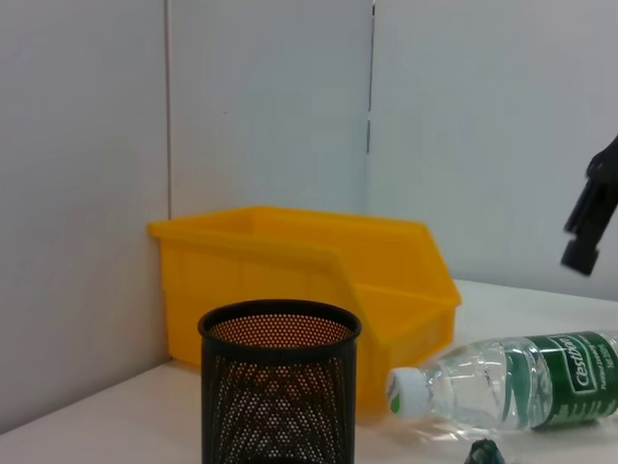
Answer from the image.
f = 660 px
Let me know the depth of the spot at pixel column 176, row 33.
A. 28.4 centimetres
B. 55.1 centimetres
B
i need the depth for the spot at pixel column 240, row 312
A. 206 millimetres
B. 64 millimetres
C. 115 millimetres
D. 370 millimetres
D
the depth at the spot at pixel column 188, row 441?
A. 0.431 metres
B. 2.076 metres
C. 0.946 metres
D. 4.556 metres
A
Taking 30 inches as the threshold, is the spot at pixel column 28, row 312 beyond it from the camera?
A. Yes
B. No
B
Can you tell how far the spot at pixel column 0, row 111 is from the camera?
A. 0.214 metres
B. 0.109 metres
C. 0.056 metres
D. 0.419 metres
D
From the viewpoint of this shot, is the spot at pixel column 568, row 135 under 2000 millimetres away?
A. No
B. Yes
B
